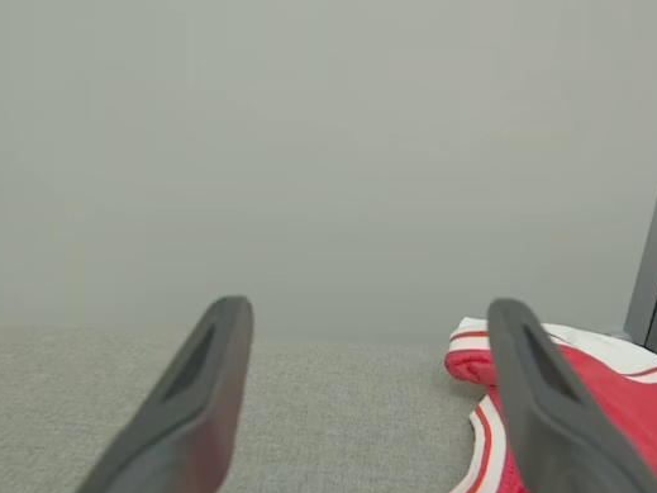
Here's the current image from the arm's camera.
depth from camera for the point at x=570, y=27 58 centimetres
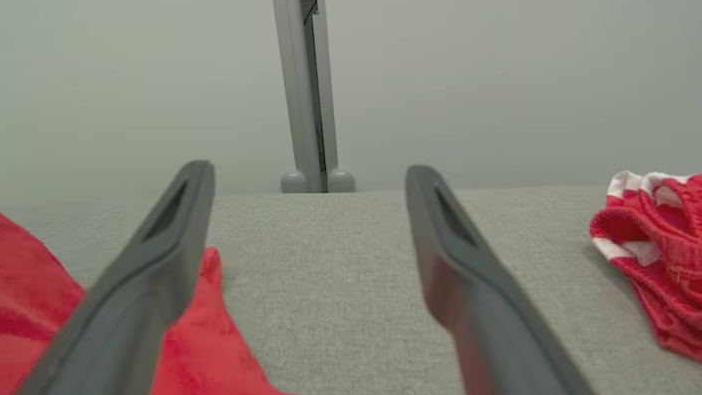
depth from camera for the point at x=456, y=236 9 centimetres
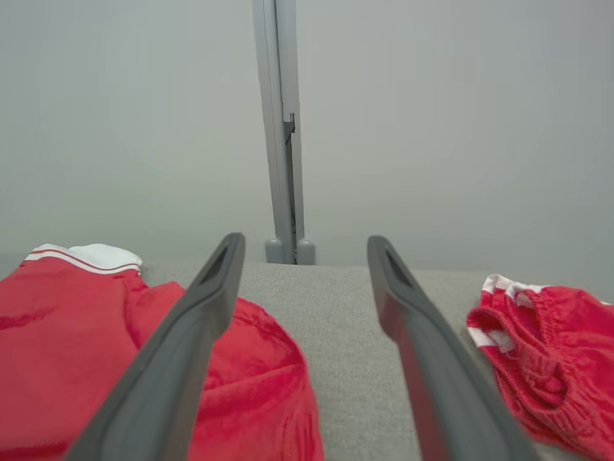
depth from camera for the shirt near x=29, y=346 26 centimetres
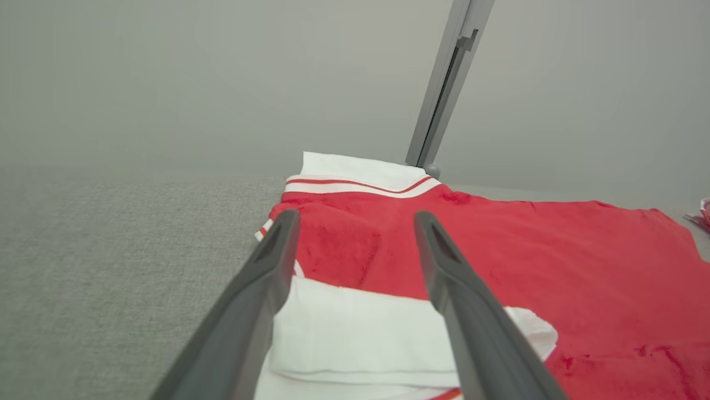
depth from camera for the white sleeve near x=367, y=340 16 centimetres
